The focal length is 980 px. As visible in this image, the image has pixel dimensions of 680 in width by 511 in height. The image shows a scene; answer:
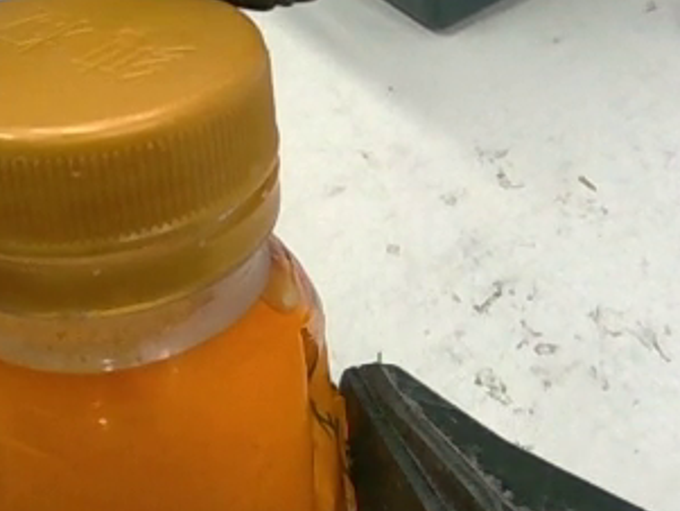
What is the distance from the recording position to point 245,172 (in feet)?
0.309

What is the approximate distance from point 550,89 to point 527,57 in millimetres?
33

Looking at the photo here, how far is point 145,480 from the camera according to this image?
0.099 metres

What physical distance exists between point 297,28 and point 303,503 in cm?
61.2

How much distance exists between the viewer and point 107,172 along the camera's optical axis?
0.278ft

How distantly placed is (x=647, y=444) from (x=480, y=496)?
38.7 cm

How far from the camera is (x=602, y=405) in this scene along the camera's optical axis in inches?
18.64

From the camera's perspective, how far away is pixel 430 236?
0.554 m

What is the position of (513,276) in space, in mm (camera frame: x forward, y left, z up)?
(528, -85, -11)

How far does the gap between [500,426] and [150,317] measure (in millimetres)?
394

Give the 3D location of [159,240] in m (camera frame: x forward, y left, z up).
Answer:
(0.090, 0.017, 0.001)

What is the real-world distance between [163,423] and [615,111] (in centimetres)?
53.4

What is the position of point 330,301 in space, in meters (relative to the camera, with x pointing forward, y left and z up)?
(0.532, 0.007, -0.025)

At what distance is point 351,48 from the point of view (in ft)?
2.201

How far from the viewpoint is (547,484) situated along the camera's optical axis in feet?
0.325

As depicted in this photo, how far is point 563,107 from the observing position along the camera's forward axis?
604mm

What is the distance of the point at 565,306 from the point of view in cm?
51.3
